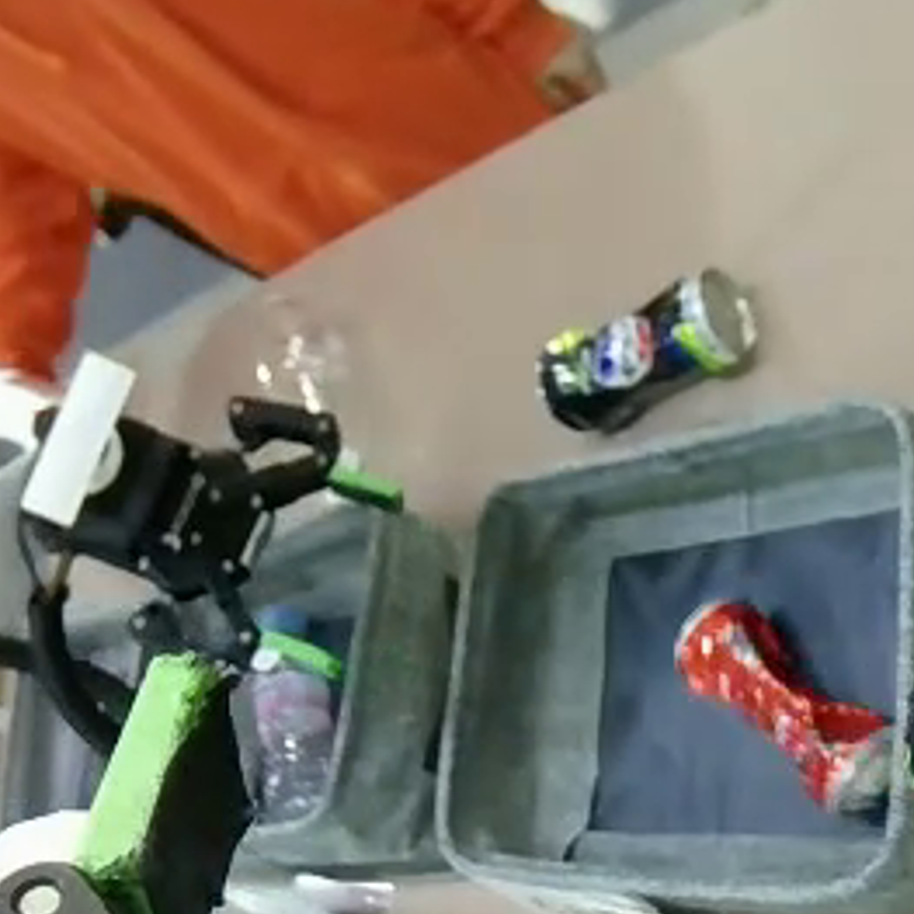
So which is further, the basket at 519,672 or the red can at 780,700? The basket
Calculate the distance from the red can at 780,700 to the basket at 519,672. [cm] 19.1 cm
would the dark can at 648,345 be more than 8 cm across No
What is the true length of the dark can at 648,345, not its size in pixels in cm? 13.6 cm
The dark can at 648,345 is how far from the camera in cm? 73.4 cm
